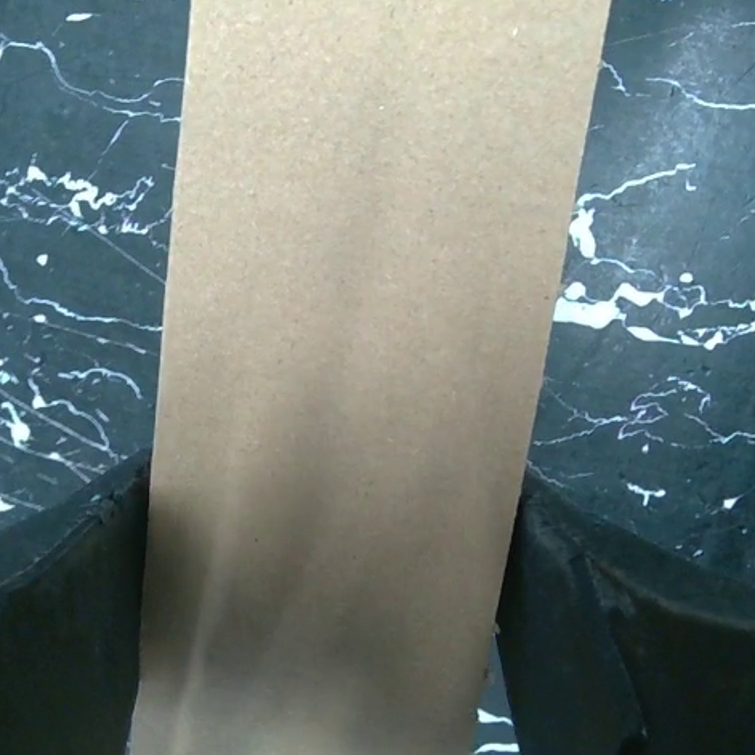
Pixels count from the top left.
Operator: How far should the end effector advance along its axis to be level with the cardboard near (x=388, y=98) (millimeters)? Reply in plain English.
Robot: The gripper's remaining advance to be level with the cardboard is 13 mm.
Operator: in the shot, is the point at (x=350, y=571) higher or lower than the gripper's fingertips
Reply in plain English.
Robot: In the shot, the point at (x=350, y=571) appears lower than the gripper's fingertips.
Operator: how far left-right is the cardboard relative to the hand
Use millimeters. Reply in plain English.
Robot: For the fingers to line up with the cardboard, the hand should shift 11 mm to the right.
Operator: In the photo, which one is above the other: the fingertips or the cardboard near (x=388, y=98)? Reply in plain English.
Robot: The cardboard near (x=388, y=98) appears above the fingertips in the photo.
